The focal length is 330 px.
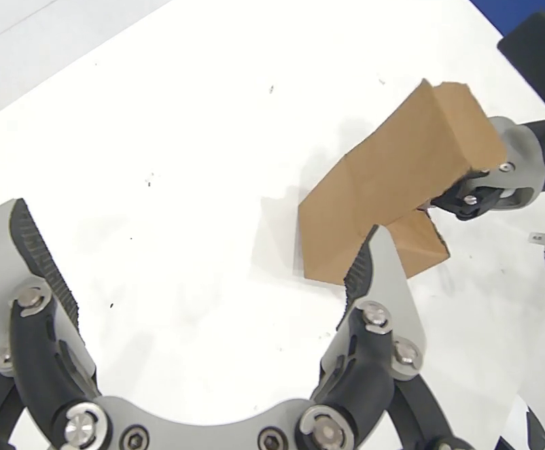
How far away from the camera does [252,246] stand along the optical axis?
0.32 meters

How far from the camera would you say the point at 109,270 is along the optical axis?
25.3cm

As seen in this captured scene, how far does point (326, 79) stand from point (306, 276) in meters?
0.24

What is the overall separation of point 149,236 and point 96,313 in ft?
0.26

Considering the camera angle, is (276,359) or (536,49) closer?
(536,49)

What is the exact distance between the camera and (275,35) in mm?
383

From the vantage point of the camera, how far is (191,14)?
1.114 feet

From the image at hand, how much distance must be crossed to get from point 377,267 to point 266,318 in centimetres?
21.3

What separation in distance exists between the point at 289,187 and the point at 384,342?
26.7 cm

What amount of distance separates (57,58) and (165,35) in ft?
2.92

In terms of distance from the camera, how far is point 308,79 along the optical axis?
0.39m

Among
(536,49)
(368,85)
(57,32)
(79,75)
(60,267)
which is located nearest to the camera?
(536,49)

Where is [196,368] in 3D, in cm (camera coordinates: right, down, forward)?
(-6.3, 12.1, 26.9)

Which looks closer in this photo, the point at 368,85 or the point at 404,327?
the point at 404,327

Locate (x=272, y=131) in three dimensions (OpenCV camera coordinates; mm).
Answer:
(1, -100, 352)

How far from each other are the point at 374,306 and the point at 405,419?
2.7 centimetres

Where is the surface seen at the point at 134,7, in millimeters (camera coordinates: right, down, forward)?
(-484, -792, 1061)

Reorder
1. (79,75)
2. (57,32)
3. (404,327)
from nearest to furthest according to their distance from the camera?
(404,327) → (79,75) → (57,32)

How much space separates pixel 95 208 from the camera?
0.26 meters

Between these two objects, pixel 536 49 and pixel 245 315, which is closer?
pixel 536 49

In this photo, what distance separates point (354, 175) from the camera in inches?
10.73

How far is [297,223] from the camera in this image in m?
0.34

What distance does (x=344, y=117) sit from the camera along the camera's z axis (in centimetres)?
39.9
